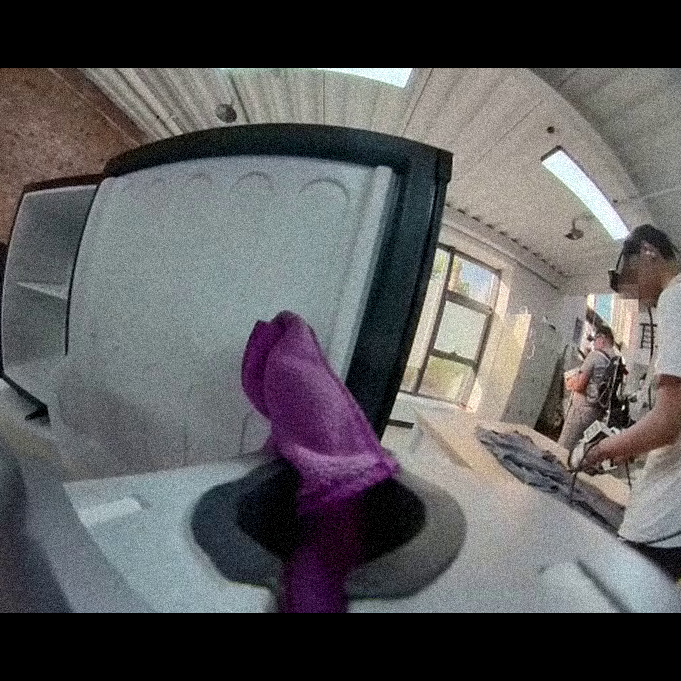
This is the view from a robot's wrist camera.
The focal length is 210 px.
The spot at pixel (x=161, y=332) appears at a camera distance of 14.4 cm.
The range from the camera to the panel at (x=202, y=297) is 13.9 cm.
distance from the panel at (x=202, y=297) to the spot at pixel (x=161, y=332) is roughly 5.5 cm
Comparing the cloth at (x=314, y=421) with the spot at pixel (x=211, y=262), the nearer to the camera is the cloth at (x=314, y=421).
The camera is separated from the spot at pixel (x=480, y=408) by 264.7 cm.
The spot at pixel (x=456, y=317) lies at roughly 284.1 cm from the camera.
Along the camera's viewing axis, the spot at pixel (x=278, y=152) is 12.9 cm out.
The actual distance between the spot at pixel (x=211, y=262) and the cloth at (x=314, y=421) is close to 13.8 cm.
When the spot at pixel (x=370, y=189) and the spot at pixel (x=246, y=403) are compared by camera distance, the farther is the spot at pixel (x=246, y=403).
